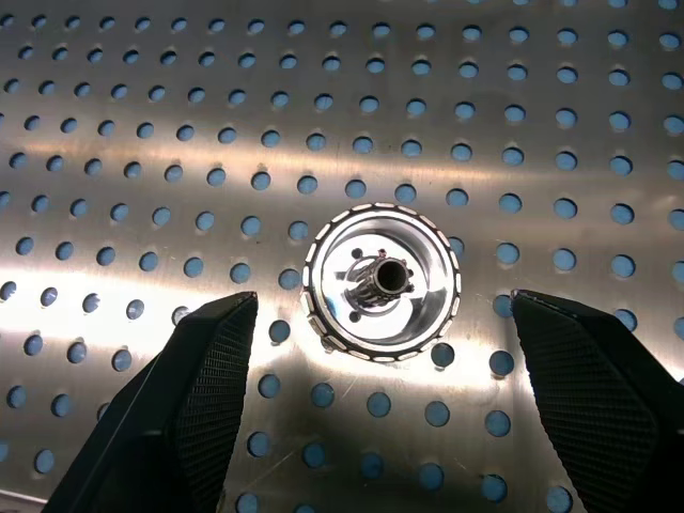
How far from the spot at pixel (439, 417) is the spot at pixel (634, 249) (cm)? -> 8.6 centimetres.
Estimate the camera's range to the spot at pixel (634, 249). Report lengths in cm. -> 13.9 centimetres.
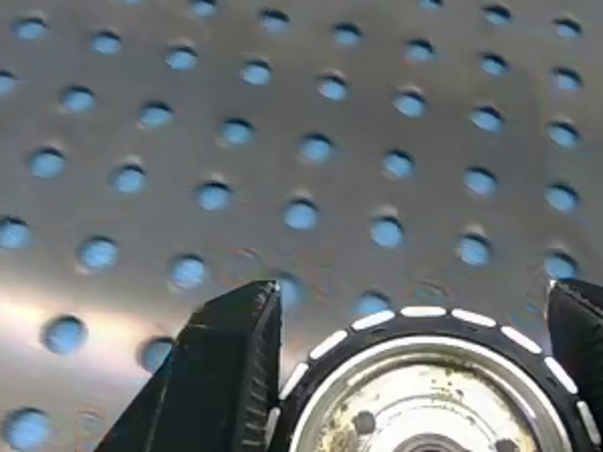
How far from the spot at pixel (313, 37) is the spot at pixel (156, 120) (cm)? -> 4.4 centimetres.
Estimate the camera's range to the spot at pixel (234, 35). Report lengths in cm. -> 18.6 centimetres.
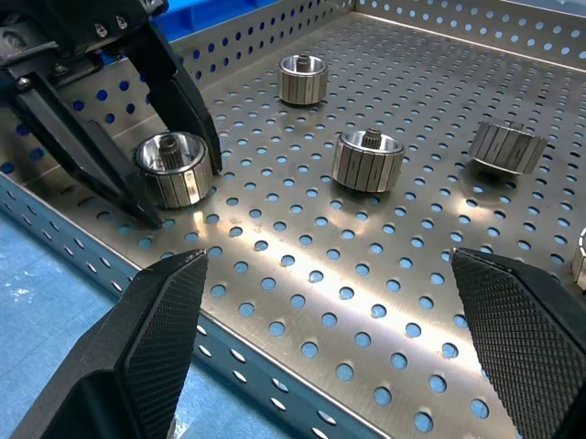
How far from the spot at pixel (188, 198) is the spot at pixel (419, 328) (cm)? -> 12.5 centimetres.
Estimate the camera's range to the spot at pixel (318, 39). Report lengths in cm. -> 35.9 centimetres.
